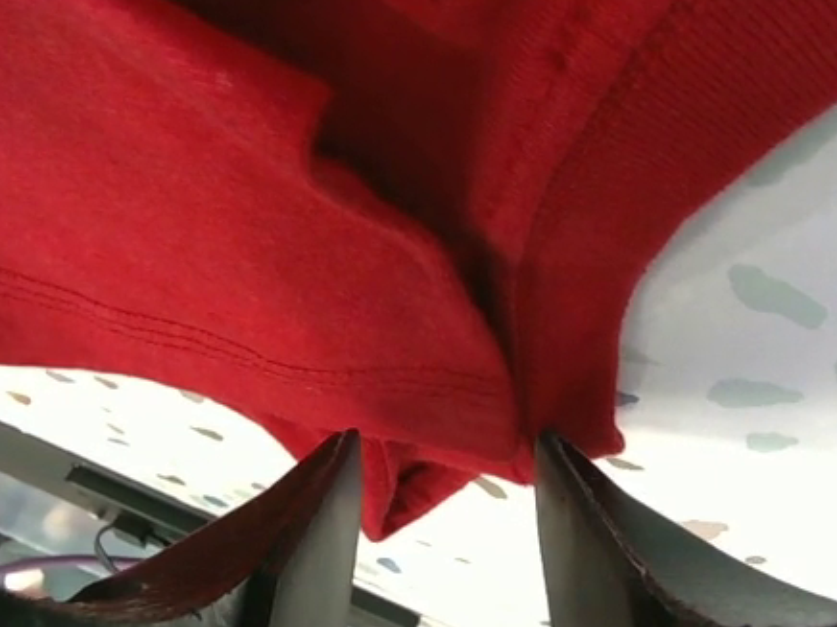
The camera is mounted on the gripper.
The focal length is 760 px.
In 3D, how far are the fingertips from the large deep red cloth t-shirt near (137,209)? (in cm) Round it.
7 centimeters
